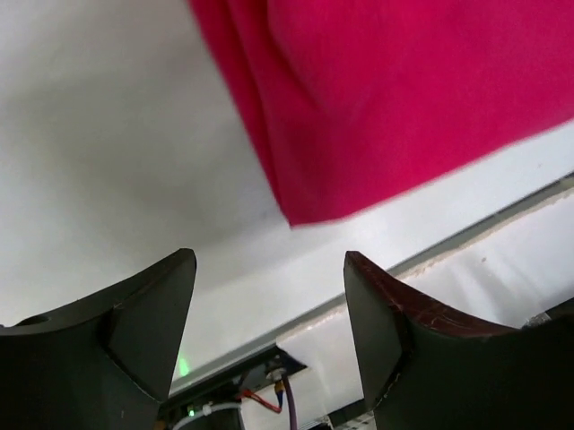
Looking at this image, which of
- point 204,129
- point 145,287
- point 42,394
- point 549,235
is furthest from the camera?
point 549,235

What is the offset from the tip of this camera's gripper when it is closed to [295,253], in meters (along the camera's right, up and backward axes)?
(0.014, -0.003, -0.057)

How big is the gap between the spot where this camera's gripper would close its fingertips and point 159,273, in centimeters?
5.0

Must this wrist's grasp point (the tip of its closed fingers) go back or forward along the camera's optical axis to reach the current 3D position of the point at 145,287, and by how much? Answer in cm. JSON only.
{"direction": "back", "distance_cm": 4.9}

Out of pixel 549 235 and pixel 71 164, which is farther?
pixel 549 235

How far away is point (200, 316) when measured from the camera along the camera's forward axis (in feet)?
0.734

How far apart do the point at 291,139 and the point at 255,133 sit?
13mm

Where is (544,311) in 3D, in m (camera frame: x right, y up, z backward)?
(0.506, -0.178, -0.666)

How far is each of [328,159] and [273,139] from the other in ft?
0.075

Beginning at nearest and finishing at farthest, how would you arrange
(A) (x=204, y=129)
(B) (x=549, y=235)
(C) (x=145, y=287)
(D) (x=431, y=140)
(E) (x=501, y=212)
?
(C) (x=145, y=287), (A) (x=204, y=129), (D) (x=431, y=140), (E) (x=501, y=212), (B) (x=549, y=235)

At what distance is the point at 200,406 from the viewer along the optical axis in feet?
1.017

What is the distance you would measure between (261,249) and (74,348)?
0.424ft

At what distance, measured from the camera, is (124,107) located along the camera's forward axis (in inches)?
4.25

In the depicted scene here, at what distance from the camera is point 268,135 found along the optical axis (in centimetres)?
13.2

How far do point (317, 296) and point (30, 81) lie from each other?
217 millimetres

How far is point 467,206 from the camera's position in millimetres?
239

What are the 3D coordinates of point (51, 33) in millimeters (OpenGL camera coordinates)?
(-58, 47, -88)

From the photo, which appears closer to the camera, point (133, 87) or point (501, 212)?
point (133, 87)

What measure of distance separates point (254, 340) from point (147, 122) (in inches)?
8.50

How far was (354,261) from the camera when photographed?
0.421 feet

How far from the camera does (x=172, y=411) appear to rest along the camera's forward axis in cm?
31.3

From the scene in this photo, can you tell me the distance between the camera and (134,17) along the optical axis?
9.1 cm

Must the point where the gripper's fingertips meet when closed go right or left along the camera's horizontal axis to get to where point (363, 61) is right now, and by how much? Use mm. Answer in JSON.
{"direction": "right", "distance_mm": 31}

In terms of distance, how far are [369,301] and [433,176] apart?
85 millimetres

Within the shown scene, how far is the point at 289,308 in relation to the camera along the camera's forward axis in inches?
10.33

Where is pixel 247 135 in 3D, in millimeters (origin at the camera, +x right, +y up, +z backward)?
(-12, 31, -132)

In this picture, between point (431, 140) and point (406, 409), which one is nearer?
point (406, 409)
